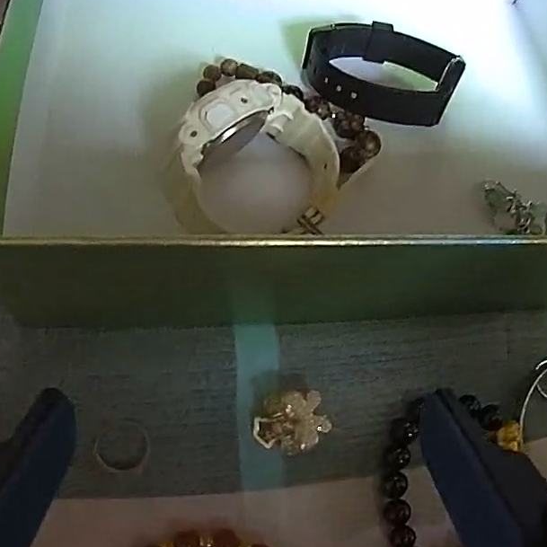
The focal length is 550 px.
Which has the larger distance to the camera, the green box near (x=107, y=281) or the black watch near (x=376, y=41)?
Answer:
I'd go with the black watch.
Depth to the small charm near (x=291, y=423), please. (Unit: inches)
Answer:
6.8 in.
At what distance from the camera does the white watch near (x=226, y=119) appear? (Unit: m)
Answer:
Roughly 0.180 m from the viewpoint.
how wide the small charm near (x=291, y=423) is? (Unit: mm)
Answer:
24 mm or so.
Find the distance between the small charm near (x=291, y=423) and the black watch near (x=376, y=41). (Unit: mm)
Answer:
Close to 178 mm.
